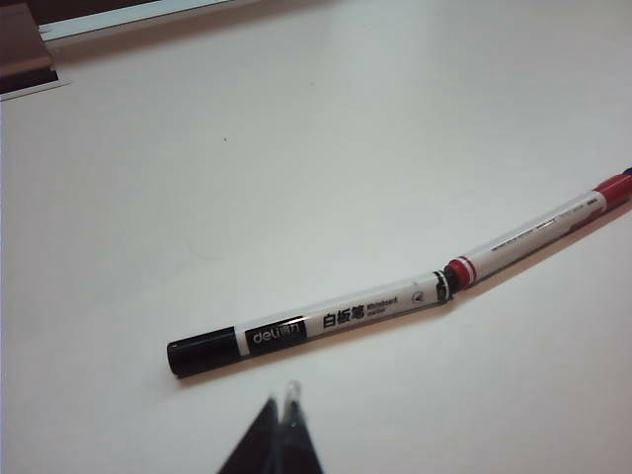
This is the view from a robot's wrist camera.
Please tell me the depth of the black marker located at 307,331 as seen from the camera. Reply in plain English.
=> The camera sees the black marker located at 307,331 at a depth of 21.3 cm.
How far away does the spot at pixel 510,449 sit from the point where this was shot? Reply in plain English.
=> The camera sees the spot at pixel 510,449 at a depth of 17.7 cm.
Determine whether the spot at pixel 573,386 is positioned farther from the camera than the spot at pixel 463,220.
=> Nope.
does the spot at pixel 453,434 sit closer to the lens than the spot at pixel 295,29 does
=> Yep.
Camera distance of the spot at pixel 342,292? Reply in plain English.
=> The camera sees the spot at pixel 342,292 at a depth of 24.0 cm.
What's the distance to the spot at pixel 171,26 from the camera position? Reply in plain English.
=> Looking through the camera, the spot at pixel 171,26 is about 57.6 cm away.
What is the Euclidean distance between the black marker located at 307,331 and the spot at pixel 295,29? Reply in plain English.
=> Measured point to point, the black marker located at 307,331 and the spot at pixel 295,29 are 44.3 cm apart.
